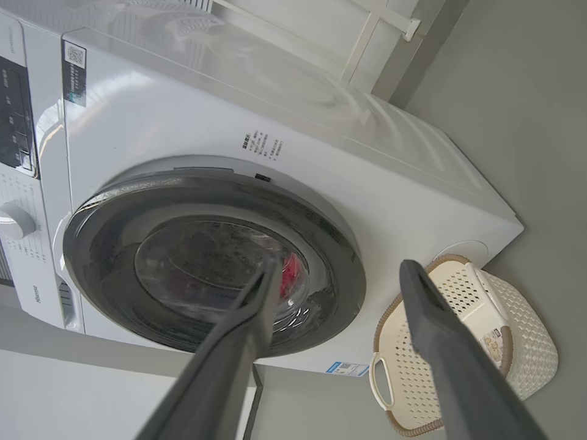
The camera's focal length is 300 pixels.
depth of point x=135, y=234: 471mm
point x=85, y=36 depth estimate: 348mm
camera depth of point x=100, y=104: 371mm
point x=403, y=90 vs point x=389, y=191 closest: point x=389, y=191
point x=517, y=175 observed depth: 527mm
point x=85, y=36 to point x=403, y=90 dist: 998mm
